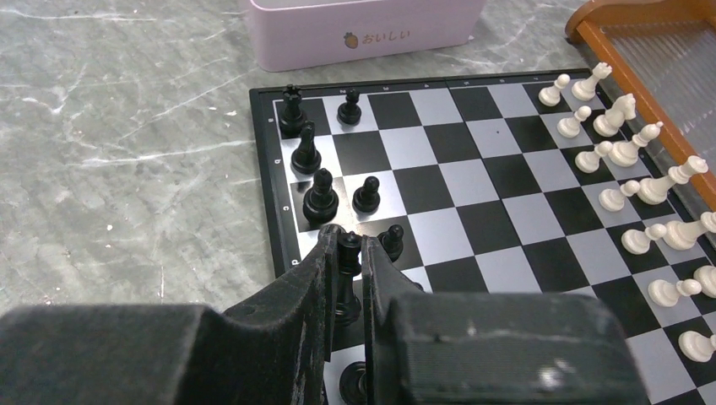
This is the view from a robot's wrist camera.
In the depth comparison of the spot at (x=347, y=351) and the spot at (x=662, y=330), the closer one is the spot at (x=347, y=351).
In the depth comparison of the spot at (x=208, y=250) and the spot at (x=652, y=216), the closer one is the spot at (x=208, y=250).
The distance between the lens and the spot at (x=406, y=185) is 22.5 centimeters.
